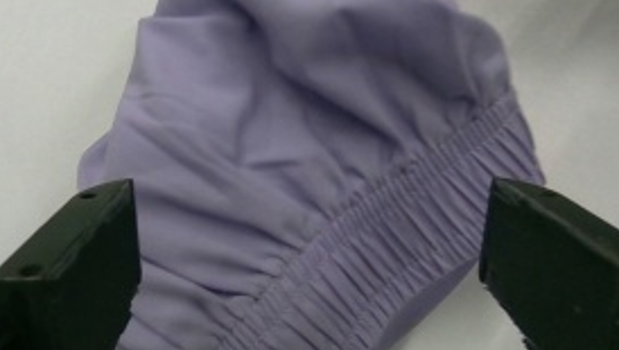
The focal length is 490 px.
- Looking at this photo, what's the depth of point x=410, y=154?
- 144 millimeters
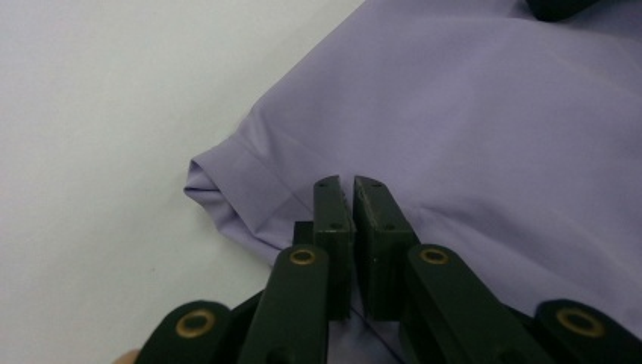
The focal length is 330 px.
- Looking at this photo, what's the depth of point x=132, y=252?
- 112 millimeters
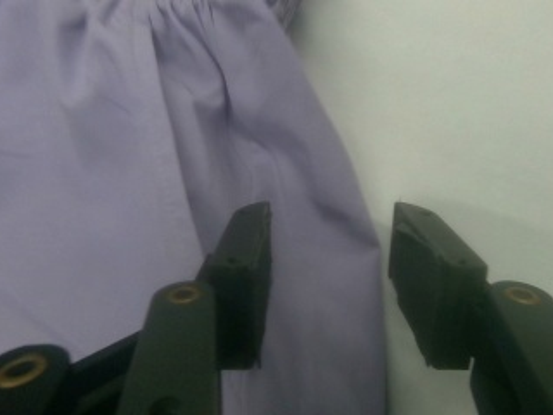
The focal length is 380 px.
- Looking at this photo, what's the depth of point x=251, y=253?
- 76 millimeters
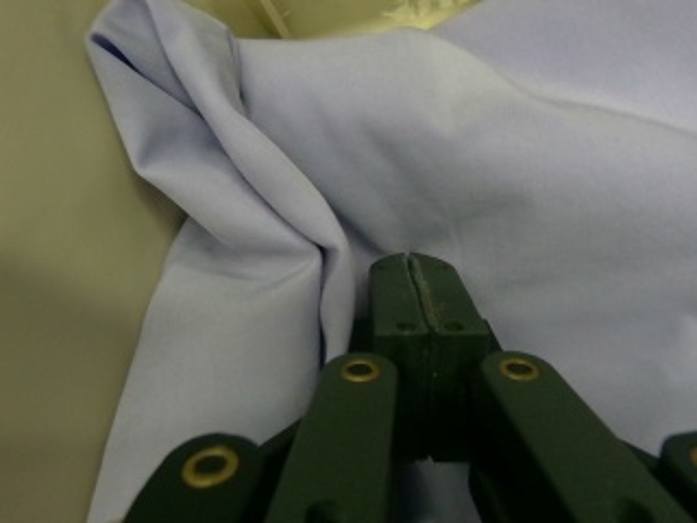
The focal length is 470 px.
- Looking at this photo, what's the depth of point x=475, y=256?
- 105 millimeters
